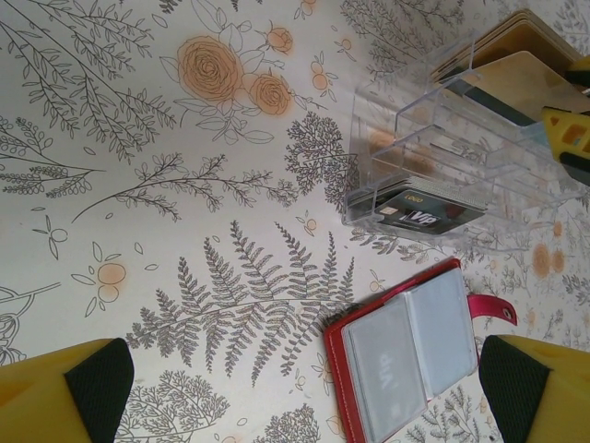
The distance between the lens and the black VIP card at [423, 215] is 0.258 meters.
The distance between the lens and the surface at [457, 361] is 0.308 meters.
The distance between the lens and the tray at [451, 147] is 0.329 meters.
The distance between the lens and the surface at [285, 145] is 0.239 meters.
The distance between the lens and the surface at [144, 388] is 0.189 meters.
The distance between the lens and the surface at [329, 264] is 0.254 meters.
